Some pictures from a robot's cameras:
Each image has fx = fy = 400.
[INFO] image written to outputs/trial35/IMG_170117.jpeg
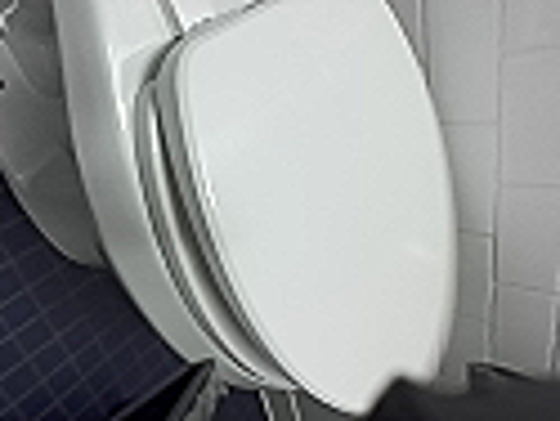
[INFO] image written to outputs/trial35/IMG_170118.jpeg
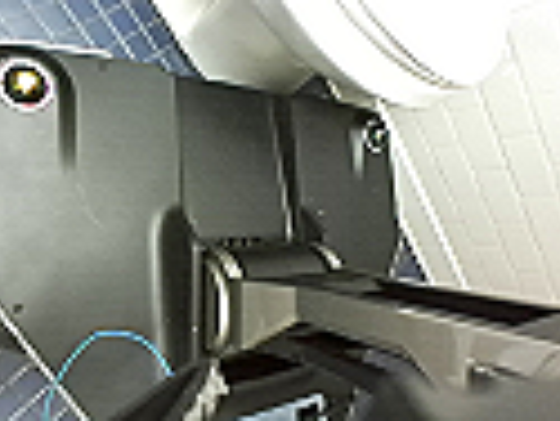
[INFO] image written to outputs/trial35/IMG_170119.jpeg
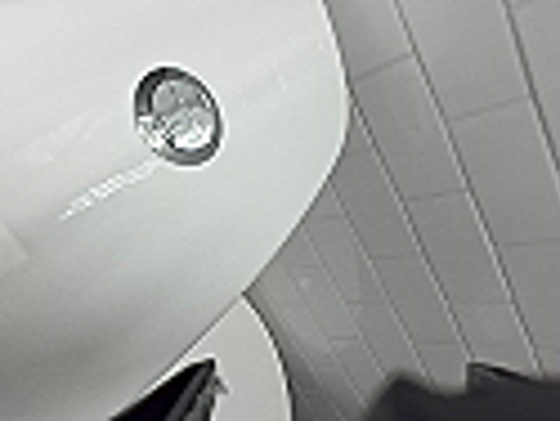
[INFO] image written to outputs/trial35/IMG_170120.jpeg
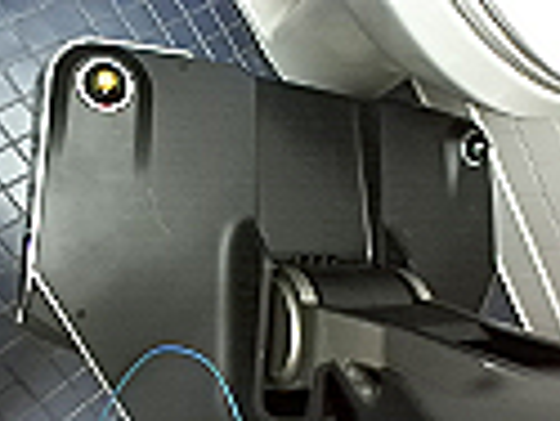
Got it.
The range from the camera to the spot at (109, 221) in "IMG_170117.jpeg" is 30.0 cm.
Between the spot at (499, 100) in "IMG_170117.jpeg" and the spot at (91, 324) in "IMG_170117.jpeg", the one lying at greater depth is the spot at (91, 324) in "IMG_170117.jpeg".
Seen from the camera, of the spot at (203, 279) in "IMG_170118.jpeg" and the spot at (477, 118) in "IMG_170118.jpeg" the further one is the spot at (477, 118) in "IMG_170118.jpeg".
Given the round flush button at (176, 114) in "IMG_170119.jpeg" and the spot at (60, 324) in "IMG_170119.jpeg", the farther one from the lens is the round flush button at (176, 114) in "IMG_170119.jpeg".
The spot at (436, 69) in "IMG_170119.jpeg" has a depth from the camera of 38.4 cm.
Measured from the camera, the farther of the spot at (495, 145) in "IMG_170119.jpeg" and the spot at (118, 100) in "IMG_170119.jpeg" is the spot at (495, 145) in "IMG_170119.jpeg".
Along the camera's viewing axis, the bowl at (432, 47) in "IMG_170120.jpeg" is 46.3 cm out.
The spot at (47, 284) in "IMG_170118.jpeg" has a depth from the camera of 40.7 cm.
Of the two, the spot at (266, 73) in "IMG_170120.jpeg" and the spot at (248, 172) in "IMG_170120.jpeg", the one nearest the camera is the spot at (248, 172) in "IMG_170120.jpeg".
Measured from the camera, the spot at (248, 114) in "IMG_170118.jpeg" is 64.4 cm away.
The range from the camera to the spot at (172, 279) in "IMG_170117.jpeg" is 31.2 cm.
